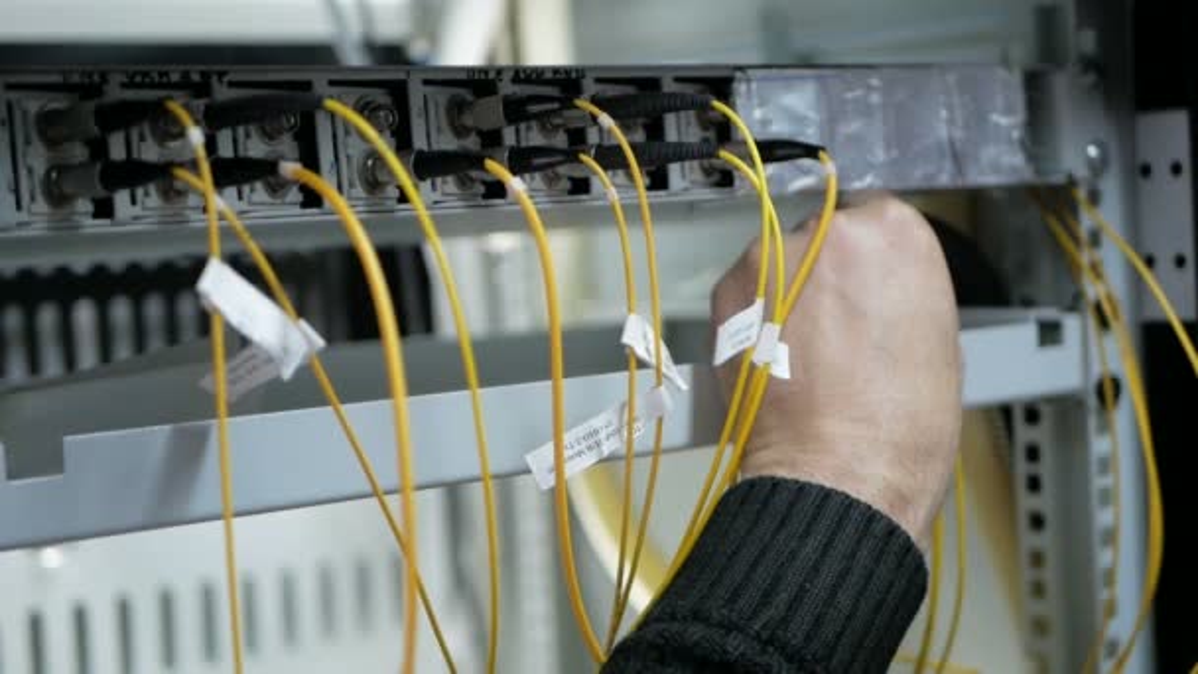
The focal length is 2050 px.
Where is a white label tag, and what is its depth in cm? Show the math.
Pixel: (596, 438)
Endpoints: (532, 473), (668, 397)
Size in pixels = sqrt((668 - 532)**2 + (473 - 397)**2) = 156 px
Real size ~ 5.4 cm
Distance from the camera = focal length * real size / size in pixels = 2050 * 5.4 / 156 = 71.0 cm
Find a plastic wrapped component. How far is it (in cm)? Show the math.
Pixel: (893, 125)
Endpoints: (739, 109), (1023, 133)
Size in pixels = sqrt((1023 - 739)**2 + (133 - 109)**2) = 285 px
Real size ~ 11.6 cm
Distance from the camera = focal length * real size / size in pixels = 2050 * 11.6 / 285 = 83.4 cm
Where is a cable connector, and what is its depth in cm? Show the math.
Pixel: (653, 154)
Endpoints: (584, 150), (718, 150)
Size in pixels = 718 - 584 = 134 px
Real size ~ 4.8 cm
Distance from the camera = focal length * real size / size in pixels = 2050 * 4.8 / 134 = 73.4 cm
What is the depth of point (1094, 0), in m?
0.900
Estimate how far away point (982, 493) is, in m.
0.982
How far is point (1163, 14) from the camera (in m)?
0.892
